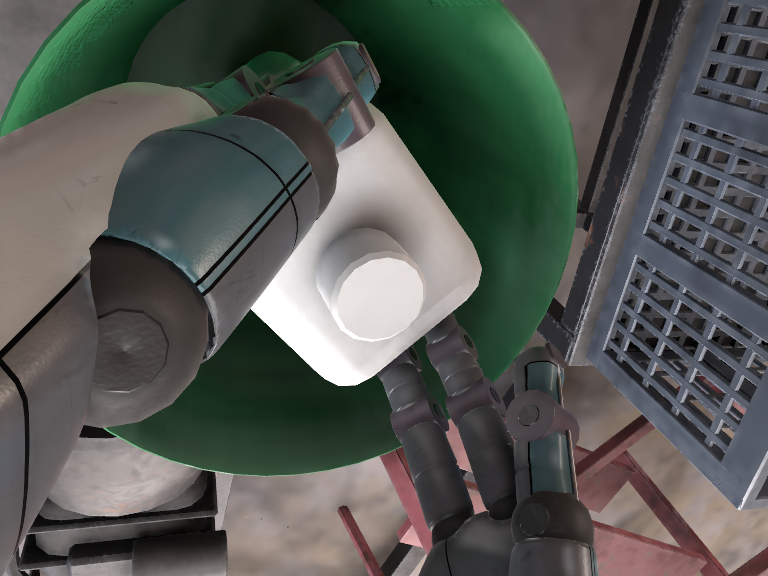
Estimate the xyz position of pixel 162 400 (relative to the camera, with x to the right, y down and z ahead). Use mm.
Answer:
(-34, 17, 97)

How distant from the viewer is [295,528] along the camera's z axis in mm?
1804

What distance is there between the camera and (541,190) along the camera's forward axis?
35.7 centimetres

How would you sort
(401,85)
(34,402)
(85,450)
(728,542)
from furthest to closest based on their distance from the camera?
(728,542) → (85,450) → (401,85) → (34,402)

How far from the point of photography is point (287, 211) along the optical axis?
0.398ft

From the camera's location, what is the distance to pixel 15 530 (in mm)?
76

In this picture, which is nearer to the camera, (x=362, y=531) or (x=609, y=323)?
(x=609, y=323)

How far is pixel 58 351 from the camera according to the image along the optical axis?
78 millimetres

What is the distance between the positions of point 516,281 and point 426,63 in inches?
6.33

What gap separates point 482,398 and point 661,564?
1469 mm

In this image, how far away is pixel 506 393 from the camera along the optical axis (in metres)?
1.726

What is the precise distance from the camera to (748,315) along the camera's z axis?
0.614m

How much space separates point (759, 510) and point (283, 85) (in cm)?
285.0

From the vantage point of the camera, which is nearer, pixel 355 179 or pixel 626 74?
pixel 355 179

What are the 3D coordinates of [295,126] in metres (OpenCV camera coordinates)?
(-0.018, -0.034, 0.132)

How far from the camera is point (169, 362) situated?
0.094 meters

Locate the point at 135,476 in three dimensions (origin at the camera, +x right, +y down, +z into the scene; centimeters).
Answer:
(-32.0, 24.3, 81.6)

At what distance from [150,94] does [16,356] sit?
76mm

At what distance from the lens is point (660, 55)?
705 mm

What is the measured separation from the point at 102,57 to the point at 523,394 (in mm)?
297

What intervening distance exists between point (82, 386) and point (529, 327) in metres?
0.309

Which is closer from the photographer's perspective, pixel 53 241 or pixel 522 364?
pixel 53 241

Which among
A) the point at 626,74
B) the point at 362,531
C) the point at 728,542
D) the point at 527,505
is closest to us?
the point at 527,505
